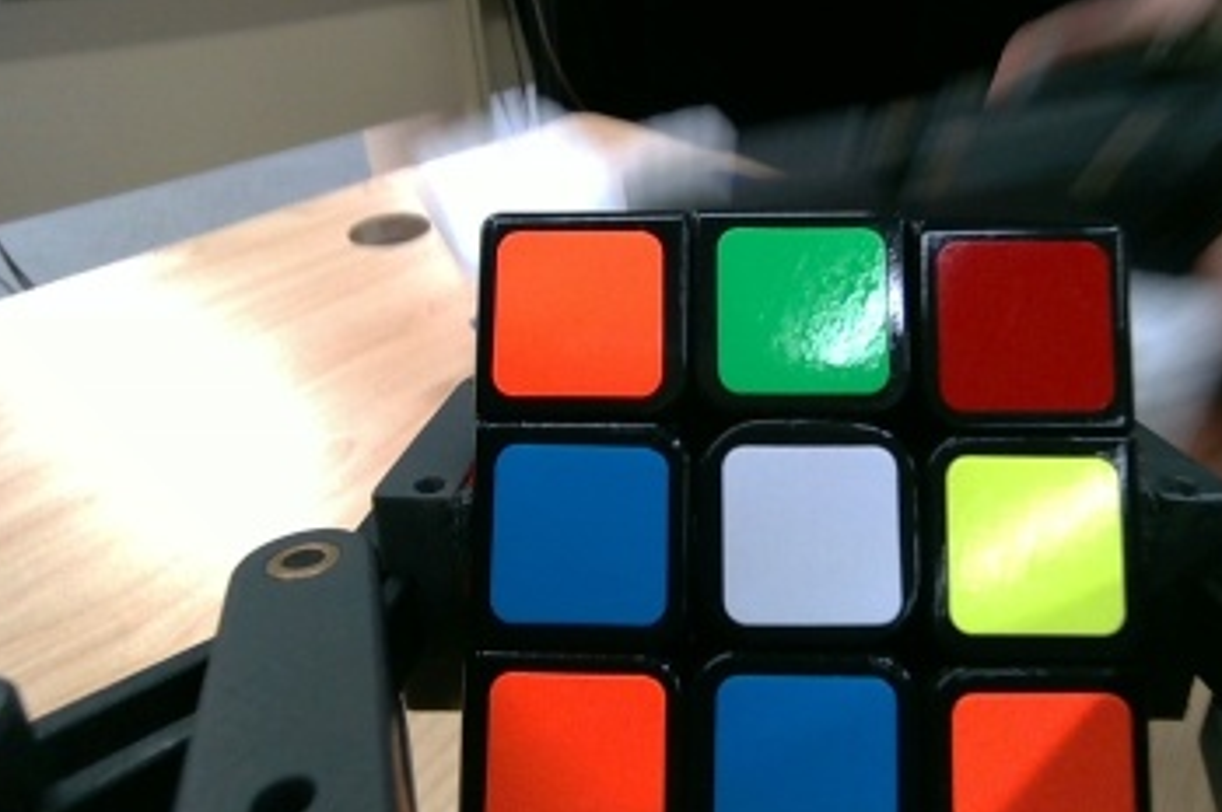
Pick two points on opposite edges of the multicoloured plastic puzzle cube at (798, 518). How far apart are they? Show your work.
Real size ~ 6.2 cm
Endpoints: (474, 518), (1129, 518)
Apparent size = 1129 - 474 = 655 px
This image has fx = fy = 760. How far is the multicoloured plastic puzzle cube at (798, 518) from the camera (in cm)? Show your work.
Depth = focal length * real size / apparent size = 760 * 6.2 / 655 = 7.2 cm
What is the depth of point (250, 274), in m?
0.42
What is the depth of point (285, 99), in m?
1.50
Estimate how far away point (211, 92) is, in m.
1.39
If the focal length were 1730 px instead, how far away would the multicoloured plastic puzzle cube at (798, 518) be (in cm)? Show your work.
Depth = focal length * real size / apparent size = 1730 * 6.2 / 655 = 16.4 cm
